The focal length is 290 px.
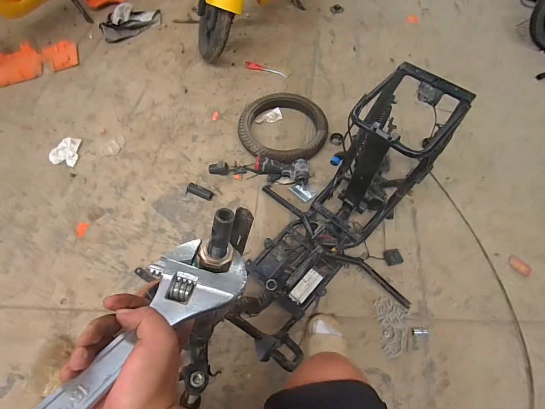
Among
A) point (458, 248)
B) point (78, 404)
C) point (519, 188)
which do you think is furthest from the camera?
point (519, 188)

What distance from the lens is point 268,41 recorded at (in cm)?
154.6

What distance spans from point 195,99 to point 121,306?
1.215m

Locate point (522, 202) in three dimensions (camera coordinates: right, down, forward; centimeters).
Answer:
(90.6, -0.9, 106.3)

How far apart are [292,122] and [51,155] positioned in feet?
3.282

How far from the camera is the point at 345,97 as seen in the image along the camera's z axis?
1.323 meters

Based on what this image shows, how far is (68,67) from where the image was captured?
1454 millimetres

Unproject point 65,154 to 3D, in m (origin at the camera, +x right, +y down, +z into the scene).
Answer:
(-0.845, -0.205, 1.171)

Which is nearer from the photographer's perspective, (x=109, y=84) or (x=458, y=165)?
(x=458, y=165)

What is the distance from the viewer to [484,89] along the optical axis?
1331 mm

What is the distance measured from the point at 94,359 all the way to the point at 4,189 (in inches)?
48.22

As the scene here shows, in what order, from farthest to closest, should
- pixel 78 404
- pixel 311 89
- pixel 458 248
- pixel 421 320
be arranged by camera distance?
pixel 311 89, pixel 458 248, pixel 421 320, pixel 78 404

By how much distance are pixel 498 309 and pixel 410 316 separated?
27.4 centimetres

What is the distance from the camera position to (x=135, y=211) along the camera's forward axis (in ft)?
3.497

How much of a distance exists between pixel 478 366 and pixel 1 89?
218.3 centimetres

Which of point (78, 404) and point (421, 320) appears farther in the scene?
point (421, 320)

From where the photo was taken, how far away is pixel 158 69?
1.446m

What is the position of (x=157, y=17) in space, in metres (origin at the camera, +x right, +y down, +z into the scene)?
(-0.653, -1.063, 1.617)

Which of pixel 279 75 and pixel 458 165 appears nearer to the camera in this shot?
pixel 458 165

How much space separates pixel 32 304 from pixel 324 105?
51.56 inches

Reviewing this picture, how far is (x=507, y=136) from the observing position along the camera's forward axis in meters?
1.198

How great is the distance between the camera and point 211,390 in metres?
0.797

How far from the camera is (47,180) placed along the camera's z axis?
3.680ft
